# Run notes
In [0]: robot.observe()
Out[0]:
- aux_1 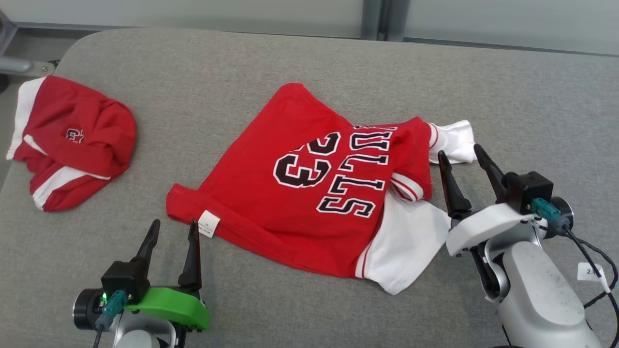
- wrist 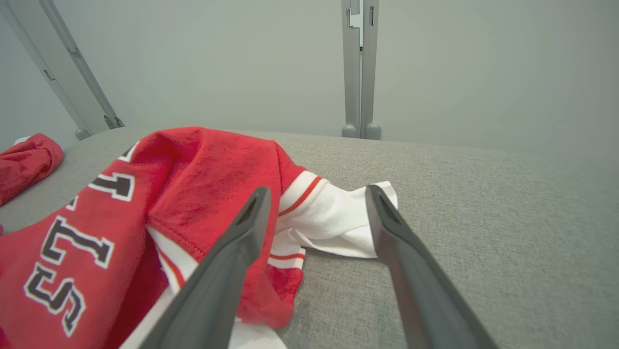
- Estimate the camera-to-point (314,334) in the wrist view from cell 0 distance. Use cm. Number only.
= 13.9
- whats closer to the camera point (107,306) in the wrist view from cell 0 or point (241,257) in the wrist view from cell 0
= point (241,257) in the wrist view from cell 0
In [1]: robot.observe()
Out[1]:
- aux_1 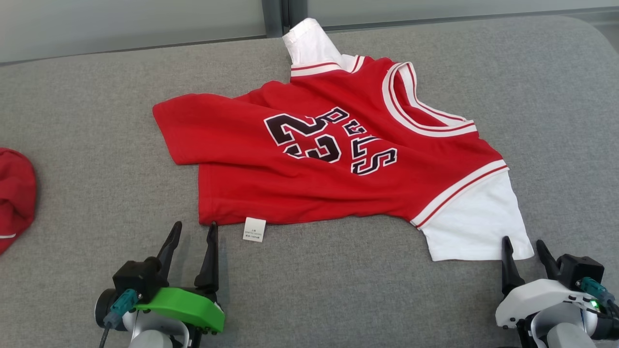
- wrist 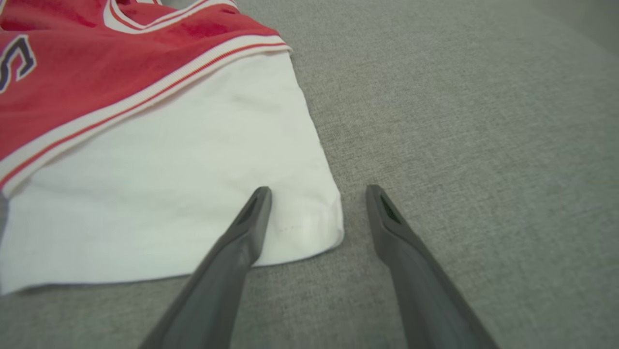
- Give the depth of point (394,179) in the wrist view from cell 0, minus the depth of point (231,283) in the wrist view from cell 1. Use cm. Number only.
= 17.9
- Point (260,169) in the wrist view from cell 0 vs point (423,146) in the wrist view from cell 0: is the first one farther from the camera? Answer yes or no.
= No
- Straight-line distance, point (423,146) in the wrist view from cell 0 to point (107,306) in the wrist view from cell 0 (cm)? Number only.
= 33.7
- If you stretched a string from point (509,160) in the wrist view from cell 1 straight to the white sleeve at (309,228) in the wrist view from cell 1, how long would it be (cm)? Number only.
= 9.7
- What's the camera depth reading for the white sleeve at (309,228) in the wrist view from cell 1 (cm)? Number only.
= 9.3
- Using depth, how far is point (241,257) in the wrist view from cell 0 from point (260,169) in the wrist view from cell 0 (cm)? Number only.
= 7.3
